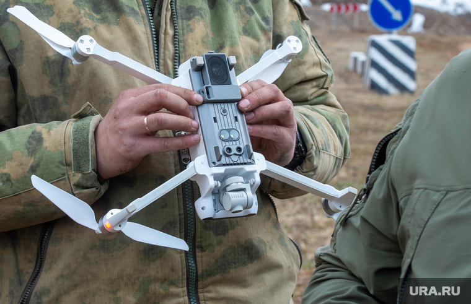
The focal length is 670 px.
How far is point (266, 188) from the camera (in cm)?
100.9
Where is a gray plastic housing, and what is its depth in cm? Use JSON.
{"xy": [220, 112], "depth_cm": 84.5}
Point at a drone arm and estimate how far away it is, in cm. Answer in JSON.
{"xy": [118, 60], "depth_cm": 84.3}
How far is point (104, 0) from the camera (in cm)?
92.4
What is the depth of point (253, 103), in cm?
85.7
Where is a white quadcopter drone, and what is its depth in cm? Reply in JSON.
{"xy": [215, 147], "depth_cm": 82.1}
